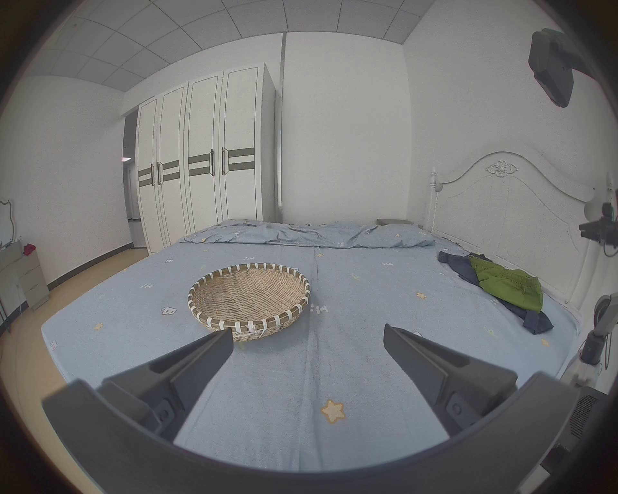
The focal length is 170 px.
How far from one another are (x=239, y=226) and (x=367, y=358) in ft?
3.473

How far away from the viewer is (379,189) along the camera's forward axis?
1.815 meters

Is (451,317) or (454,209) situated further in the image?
(454,209)

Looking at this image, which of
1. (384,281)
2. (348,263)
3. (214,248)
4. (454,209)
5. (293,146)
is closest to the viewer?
(384,281)

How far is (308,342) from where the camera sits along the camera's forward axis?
31.1cm

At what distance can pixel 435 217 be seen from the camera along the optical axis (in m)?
1.248

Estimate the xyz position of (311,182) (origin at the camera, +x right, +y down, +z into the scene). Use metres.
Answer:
(0.033, -0.732, 1.819)

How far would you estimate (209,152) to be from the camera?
4.054 ft

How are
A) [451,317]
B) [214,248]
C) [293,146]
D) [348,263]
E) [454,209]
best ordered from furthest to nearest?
[293,146] > [454,209] > [214,248] > [348,263] > [451,317]

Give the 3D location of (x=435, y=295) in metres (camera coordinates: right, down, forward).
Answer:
(0.408, 0.156, 0.445)

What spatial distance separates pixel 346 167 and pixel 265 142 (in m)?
0.920

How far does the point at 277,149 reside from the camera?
5.494 ft

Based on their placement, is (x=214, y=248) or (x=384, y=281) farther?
(x=214, y=248)

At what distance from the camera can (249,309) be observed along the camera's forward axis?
407 mm

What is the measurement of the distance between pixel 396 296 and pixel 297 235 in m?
0.627

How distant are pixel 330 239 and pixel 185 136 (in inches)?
65.39

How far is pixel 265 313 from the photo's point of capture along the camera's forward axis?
0.394 meters

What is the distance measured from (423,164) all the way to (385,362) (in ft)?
6.259

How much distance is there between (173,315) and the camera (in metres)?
0.340

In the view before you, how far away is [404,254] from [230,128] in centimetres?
162.9

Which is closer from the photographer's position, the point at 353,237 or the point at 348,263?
the point at 348,263

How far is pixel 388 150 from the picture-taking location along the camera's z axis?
1663 millimetres

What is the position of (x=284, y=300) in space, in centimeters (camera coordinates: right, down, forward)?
(-6.6, 14.4, 43.4)
